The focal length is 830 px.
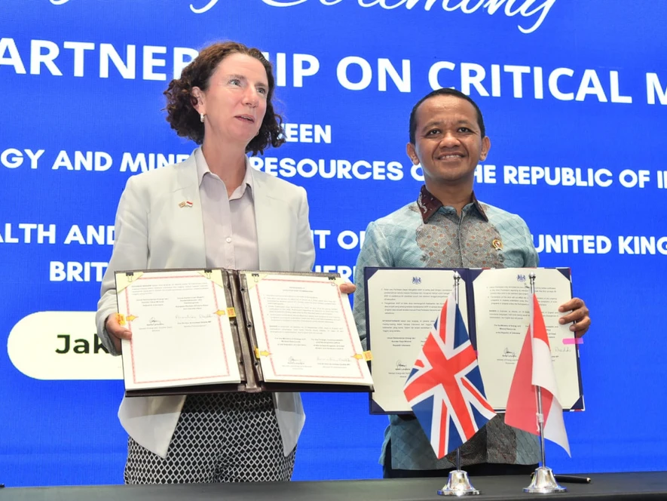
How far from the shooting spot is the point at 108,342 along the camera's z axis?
2.19 metres

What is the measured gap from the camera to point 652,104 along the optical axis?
14.3 feet

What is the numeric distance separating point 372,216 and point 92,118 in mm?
1372

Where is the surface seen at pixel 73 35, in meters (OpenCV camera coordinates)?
(-1.19, -0.98, 3.77)

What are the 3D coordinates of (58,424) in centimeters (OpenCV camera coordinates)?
(-117, 74, 350)

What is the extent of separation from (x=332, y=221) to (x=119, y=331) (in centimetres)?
194

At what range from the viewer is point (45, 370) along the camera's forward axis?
352 centimetres

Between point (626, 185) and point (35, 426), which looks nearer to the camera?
point (35, 426)

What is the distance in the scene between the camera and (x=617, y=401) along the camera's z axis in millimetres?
4026

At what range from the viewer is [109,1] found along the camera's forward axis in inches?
152

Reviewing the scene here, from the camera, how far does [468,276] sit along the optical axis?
240cm

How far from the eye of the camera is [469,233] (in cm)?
266

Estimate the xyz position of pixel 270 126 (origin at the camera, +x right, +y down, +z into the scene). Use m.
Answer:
(-0.20, -0.39, 2.60)

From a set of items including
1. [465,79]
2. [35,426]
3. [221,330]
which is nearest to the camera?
[221,330]

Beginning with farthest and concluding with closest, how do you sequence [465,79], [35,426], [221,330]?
[465,79], [35,426], [221,330]

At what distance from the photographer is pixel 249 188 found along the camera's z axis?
2.43 metres

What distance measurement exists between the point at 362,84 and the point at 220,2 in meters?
0.79

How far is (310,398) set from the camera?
3761mm

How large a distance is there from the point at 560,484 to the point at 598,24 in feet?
10.1

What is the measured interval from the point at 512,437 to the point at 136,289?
3.91 feet

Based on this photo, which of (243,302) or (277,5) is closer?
(243,302)

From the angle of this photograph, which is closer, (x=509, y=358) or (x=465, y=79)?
(x=509, y=358)

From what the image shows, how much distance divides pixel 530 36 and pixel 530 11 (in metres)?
0.13
